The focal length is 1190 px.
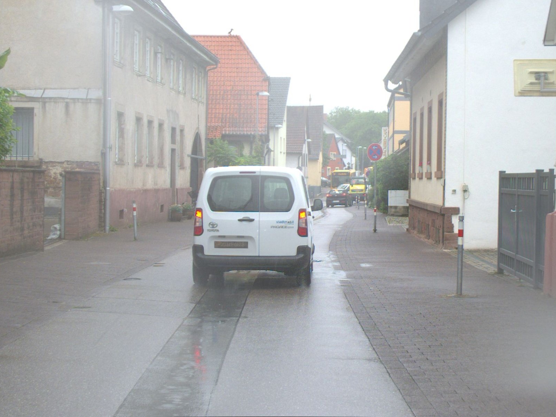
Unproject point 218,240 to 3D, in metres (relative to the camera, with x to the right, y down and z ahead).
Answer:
(-0.85, 0.46, 17.15)

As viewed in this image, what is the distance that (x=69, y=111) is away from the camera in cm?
3355

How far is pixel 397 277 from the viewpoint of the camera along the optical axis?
1981 cm

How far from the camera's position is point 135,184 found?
3657cm

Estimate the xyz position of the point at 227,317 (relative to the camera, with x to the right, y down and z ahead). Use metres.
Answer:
(-0.73, 1.57, 17.18)

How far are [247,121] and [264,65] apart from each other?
4223mm

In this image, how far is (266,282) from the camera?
17153 mm

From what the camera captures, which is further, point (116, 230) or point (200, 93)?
point (200, 93)

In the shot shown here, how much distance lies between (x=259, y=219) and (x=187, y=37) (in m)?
27.9

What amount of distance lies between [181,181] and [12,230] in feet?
79.8

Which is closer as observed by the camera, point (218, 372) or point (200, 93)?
point (218, 372)

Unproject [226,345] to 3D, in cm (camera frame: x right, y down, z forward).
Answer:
(-74, 196, 1714)

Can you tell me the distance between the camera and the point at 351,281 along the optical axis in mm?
18978

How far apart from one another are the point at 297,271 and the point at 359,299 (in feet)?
5.11

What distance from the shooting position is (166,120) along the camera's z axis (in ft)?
136

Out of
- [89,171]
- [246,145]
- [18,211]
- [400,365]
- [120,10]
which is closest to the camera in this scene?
[400,365]

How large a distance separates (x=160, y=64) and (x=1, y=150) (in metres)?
22.5

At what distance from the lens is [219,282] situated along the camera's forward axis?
17390 mm

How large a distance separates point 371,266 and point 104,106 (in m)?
13.4

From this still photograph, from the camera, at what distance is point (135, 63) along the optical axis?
36675 mm

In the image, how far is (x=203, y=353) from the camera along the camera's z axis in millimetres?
17257

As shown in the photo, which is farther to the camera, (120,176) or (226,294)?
(120,176)

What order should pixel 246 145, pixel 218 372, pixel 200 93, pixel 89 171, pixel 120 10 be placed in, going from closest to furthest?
1. pixel 218 372
2. pixel 89 171
3. pixel 120 10
4. pixel 200 93
5. pixel 246 145
